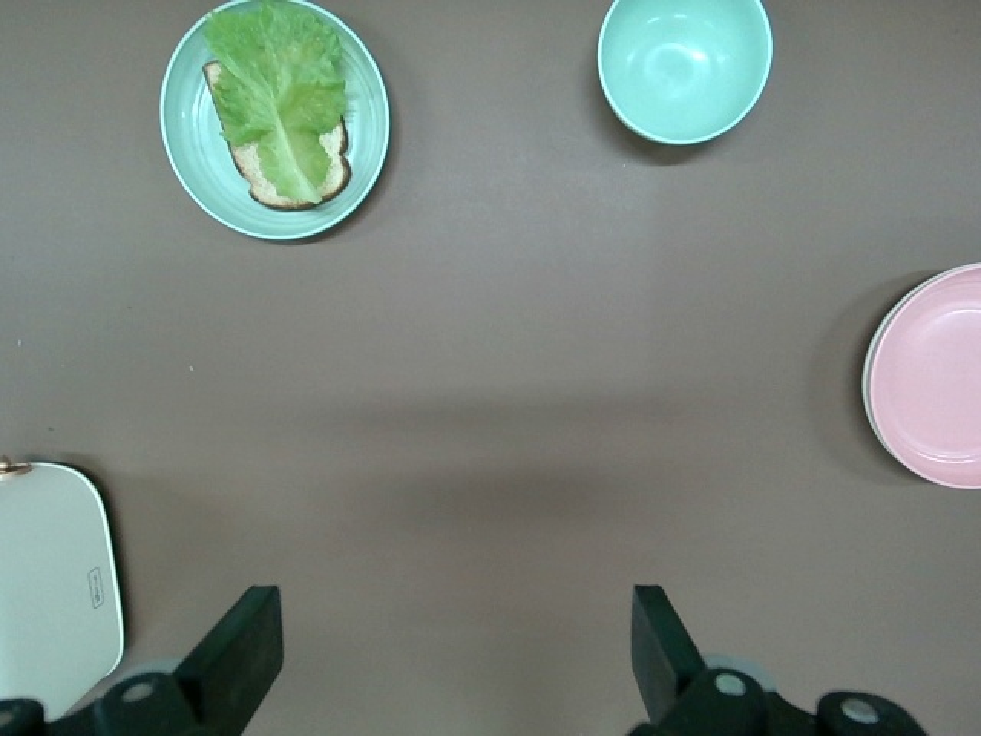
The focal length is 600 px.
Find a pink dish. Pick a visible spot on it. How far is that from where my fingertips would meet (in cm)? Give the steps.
Where the fingertips would meet: pixel (458, 599), depth ≈ 16.4 cm
Pink dish: pixel (934, 377), depth ≈ 53.0 cm
Ahead = object depth − fingertip depth = 53.0 − 16.4 = 36.6 cm
Right of the fingertips ≈ 40.6 cm
Down from the fingertips ≈ -5.9 cm
Distance = √(ahead² + right² + down²) = √(36.6² + 40.6² + (-5.9)²) = 55.0 cm
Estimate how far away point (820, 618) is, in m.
0.581
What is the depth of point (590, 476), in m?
0.567
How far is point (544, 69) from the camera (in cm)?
51.3
